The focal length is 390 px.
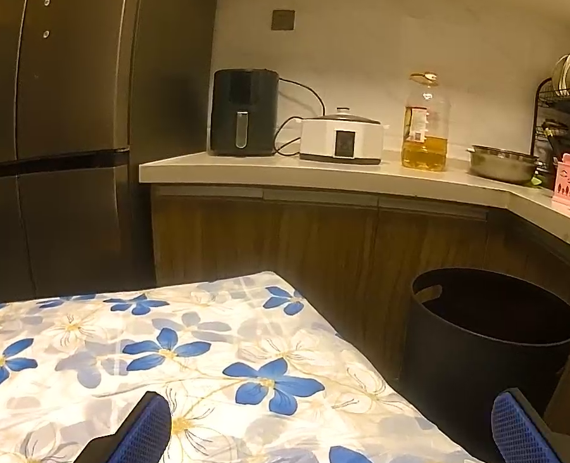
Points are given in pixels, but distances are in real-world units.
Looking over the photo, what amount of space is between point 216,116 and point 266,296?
838 mm

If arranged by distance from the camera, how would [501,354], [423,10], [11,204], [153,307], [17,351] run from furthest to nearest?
[423,10] > [11,204] > [153,307] > [17,351] > [501,354]

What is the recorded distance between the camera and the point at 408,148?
123.9 centimetres

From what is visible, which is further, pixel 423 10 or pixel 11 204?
pixel 423 10

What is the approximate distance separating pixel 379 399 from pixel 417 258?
668 millimetres

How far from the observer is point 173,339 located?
0.437 m

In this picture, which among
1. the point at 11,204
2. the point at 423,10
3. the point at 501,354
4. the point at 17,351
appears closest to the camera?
the point at 501,354

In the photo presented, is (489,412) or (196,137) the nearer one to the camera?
(489,412)

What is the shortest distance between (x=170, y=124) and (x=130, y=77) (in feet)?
0.915

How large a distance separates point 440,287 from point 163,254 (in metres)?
0.784

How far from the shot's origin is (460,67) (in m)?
1.322

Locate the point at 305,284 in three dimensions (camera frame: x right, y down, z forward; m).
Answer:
(0.054, 0.140, 1.031)

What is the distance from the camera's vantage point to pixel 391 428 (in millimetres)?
310

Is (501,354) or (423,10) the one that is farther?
(423,10)

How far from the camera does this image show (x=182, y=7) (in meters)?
1.085

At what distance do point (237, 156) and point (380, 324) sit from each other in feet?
2.225

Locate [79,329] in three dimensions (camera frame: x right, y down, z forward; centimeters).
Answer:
(-26.5, 11.3, 43.8)

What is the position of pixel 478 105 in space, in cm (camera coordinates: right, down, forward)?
(73.3, -52.0, 134.7)

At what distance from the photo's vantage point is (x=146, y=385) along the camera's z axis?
1.119 feet

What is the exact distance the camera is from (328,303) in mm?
1035

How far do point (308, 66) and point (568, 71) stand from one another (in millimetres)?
951

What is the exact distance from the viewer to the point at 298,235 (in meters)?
1.003

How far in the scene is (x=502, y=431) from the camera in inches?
3.45
